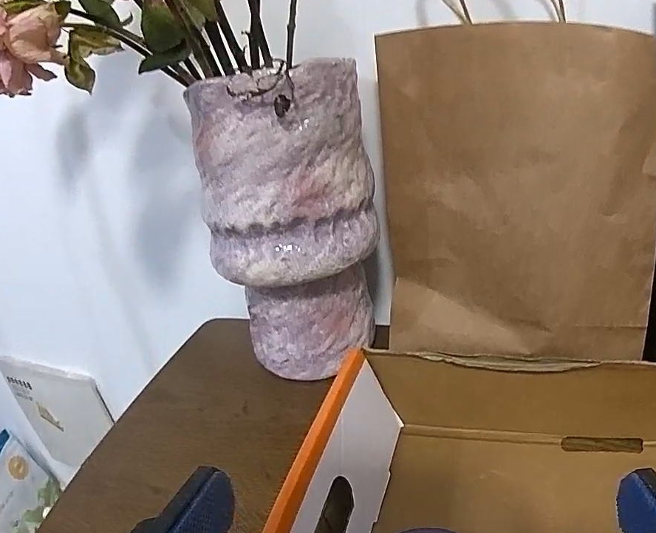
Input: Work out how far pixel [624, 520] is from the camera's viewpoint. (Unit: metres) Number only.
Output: 0.08
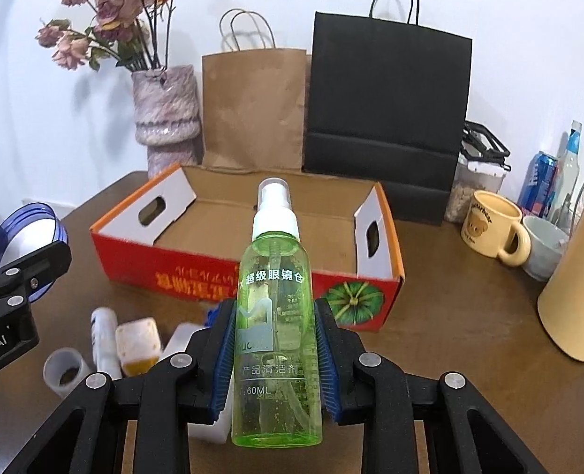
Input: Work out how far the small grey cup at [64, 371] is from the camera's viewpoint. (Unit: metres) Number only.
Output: 0.18
